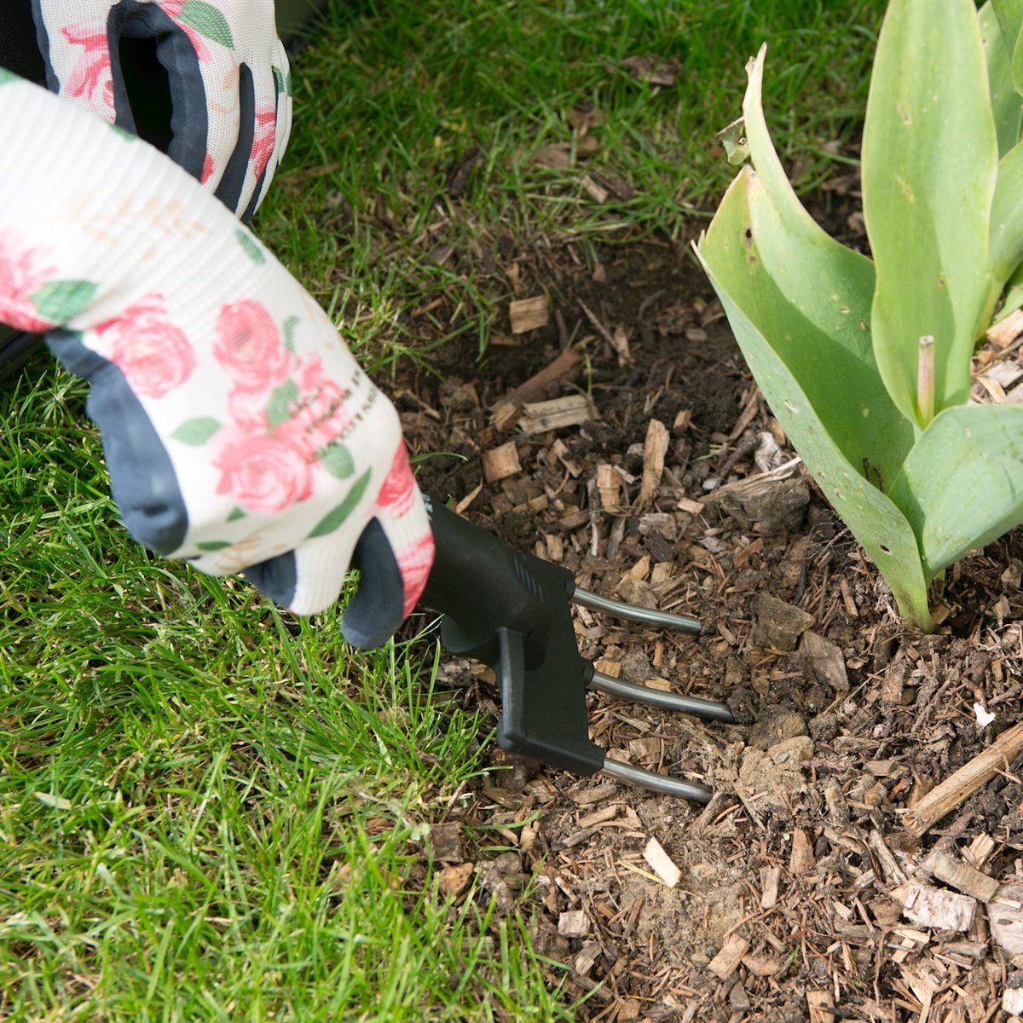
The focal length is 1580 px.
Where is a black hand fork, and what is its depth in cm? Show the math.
Position in the image: (541, 650)
Edges: (428, 499), (695, 800)
Apparent span = √((695 − 428)² + (800 − 499)²) = 402 px
Actual span ≈ 13.2 cm
Depth = focal length × actual span ÷ apparent span = 1580 × 13.2 ÷ 402 = 51.9 cm
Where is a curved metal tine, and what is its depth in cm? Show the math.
Position in the image: (661, 699)
Edges: (590, 681), (735, 719)
Apparent span = √((735 − 590)² + (719 − 681)²) = 150 px
Actual span ≈ 5.2 cm
Depth = focal length × actual span ÷ apparent span = 1580 × 5.2 ÷ 150 = 54.8 cm
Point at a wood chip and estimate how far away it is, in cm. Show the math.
Position in the image: (653, 460)
Edges: (644, 506), (659, 419)
Apparent span = √((659 − 644)² + (506 − 419)²) = 88 px
Actual span ≈ 3.5 cm
Depth = focal length × actual span ÷ apparent span = 1580 × 3.5 ÷ 88 = 62.8 cm
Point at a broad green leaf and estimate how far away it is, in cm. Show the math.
Position in the image: (791, 397)
Edges: (721, 205), (921, 626)
Apparent span = √((921 − 721)² + (626 − 205)²) = 466 px
Actual span ≈ 14.3 cm
Depth = focal length × actual span ÷ apparent span = 1580 × 14.3 ÷ 466 = 48.5 cm
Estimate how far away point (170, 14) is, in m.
0.515
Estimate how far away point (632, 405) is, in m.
0.655
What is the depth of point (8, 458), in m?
0.613
